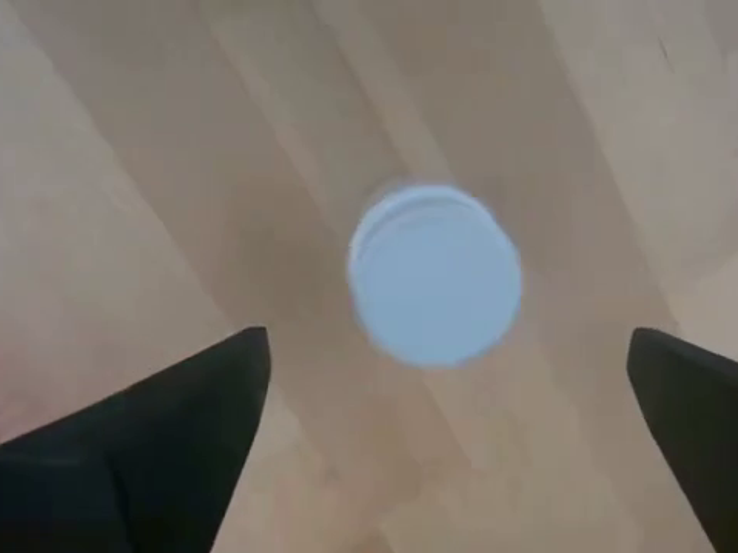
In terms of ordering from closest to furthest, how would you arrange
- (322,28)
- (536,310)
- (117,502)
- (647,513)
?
(117,502), (322,28), (536,310), (647,513)

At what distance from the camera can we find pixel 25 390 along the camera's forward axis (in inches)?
7.31

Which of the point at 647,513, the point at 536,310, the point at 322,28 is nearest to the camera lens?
the point at 322,28

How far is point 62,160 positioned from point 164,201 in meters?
0.03

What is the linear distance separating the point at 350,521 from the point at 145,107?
16.8 cm

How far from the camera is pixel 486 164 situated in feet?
0.54

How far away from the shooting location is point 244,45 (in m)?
0.16

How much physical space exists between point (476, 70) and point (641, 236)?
3.21 inches

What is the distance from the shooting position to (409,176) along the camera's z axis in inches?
6.53

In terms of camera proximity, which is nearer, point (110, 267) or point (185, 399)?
point (185, 399)

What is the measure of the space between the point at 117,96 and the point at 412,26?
95mm

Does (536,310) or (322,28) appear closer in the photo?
(322,28)

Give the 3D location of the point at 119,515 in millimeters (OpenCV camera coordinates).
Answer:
(-31, 30, 64)

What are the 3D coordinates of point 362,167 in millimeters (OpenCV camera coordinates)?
(-2, -36, 165)

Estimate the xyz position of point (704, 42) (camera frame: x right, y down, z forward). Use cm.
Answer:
(10.9, -7.6, 15.4)

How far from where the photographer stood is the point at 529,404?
0.611 feet

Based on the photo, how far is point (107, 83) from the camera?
160 millimetres

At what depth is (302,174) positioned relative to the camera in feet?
0.55

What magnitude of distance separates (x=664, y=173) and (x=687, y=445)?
114 mm

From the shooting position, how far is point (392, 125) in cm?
16.2

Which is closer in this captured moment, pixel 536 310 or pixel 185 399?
pixel 185 399

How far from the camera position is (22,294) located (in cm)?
17.7

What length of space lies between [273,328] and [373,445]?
5.9 cm
